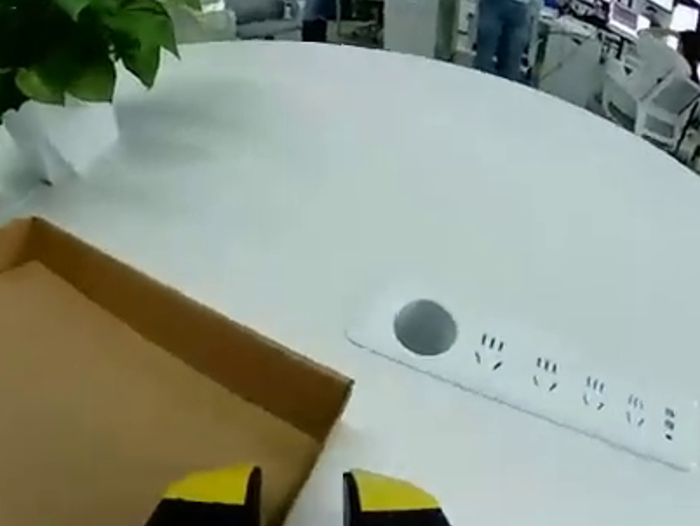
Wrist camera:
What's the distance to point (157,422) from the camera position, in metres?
The depth is 0.159 metres.

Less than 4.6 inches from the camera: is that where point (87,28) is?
no

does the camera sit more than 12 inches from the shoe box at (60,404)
no

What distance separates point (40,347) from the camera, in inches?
It's about 6.6 inches away.

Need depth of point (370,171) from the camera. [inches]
Roughly 13.7 inches.

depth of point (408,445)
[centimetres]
Depth: 18.1 centimetres.

